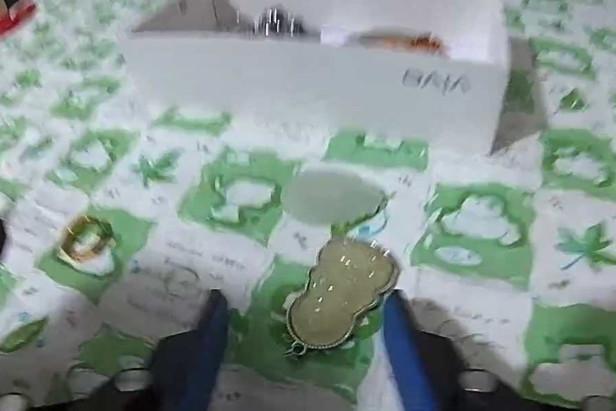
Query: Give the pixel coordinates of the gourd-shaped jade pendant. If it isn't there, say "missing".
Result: (342, 297)
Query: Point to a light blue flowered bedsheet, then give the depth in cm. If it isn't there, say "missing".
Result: missing
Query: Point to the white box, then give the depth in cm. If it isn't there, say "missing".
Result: (327, 86), 17.2 centimetres
